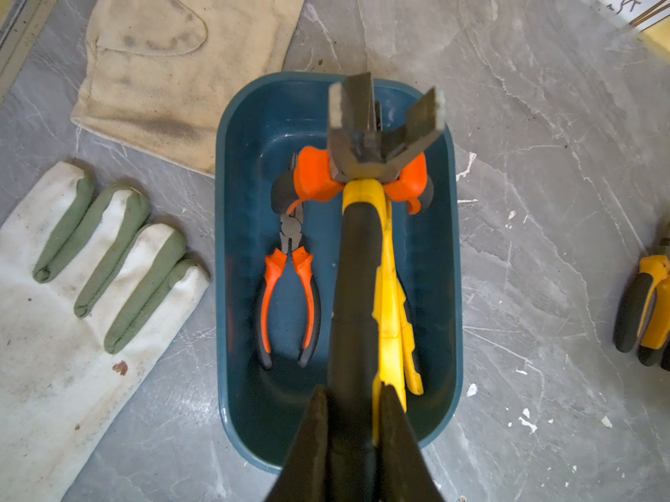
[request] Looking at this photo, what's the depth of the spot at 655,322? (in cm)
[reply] 29.4
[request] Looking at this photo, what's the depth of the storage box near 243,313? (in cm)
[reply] 20.6
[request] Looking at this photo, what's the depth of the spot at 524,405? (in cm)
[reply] 27.9
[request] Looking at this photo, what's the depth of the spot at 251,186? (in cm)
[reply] 23.0
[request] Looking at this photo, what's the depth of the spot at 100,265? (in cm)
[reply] 21.9
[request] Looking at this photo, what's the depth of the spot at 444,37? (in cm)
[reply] 27.2
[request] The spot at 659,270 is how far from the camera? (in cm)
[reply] 28.3
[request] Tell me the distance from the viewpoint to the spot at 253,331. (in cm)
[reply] 22.5
